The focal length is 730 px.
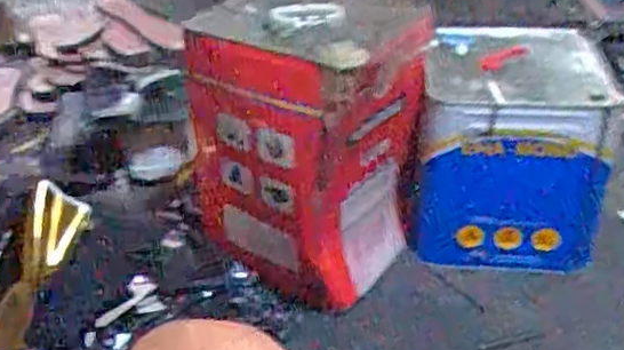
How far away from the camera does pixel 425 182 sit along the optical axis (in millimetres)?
929

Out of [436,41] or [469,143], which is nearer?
[469,143]

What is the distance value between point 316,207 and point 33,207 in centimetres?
40.7

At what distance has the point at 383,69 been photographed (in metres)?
0.876

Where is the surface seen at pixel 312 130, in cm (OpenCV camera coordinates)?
(0.1, -5.2, 85.8)

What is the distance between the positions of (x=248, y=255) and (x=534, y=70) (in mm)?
442

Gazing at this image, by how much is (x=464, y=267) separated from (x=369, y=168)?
0.193m

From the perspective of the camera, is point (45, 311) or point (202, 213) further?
point (202, 213)

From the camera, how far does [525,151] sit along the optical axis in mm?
895

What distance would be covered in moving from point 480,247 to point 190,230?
399 millimetres

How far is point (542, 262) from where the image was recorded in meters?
0.978

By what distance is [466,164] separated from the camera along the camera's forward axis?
0.910 m

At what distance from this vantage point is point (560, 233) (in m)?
0.951

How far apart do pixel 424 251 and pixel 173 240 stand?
1.150ft

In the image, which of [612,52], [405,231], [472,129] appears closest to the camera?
[472,129]

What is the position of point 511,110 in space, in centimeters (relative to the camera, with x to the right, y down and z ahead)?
(23.9, -7.7, 87.1)

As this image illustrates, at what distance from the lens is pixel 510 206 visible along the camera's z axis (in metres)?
0.941

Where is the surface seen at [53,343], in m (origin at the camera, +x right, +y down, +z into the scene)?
(-0.318, 0.207, 0.901)

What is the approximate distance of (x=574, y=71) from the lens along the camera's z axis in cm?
92.3

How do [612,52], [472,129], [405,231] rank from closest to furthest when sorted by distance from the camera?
[472,129] → [405,231] → [612,52]

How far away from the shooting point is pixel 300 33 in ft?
2.998

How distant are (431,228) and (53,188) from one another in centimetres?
52.7
